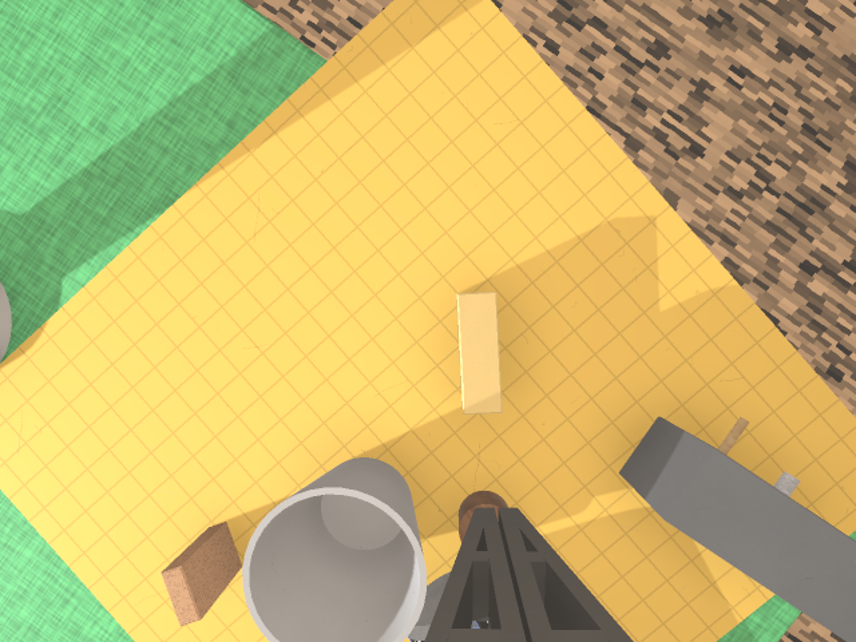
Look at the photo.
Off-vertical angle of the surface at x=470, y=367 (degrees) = 90°
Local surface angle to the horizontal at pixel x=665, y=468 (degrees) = 90°
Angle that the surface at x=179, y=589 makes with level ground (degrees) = 1°
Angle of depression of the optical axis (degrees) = 87°
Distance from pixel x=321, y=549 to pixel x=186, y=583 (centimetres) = 7 cm
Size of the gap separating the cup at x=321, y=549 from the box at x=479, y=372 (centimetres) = 5 cm
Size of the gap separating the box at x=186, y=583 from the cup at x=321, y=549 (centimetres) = 4 cm
